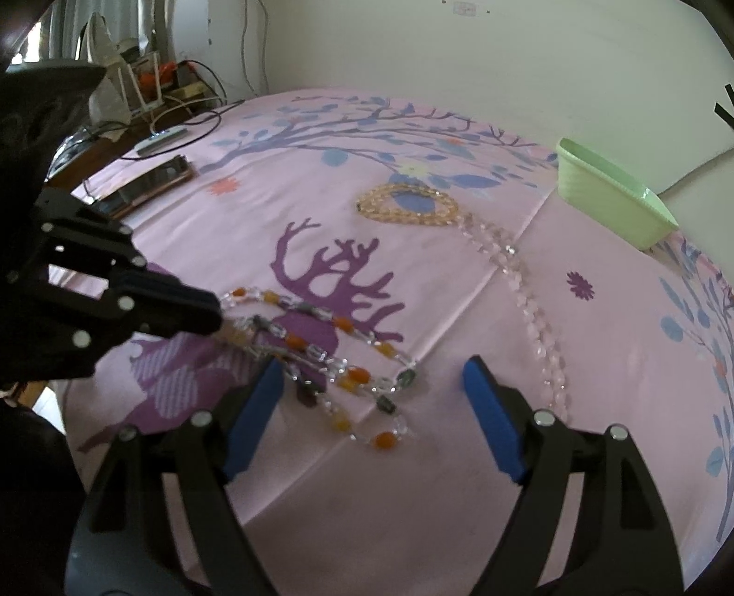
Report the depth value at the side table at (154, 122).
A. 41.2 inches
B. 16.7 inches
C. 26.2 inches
B
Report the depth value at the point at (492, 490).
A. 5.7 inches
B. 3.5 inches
B
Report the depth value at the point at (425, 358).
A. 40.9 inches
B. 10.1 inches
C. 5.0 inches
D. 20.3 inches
C
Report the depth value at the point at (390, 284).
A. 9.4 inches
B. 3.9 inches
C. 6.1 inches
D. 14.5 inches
C
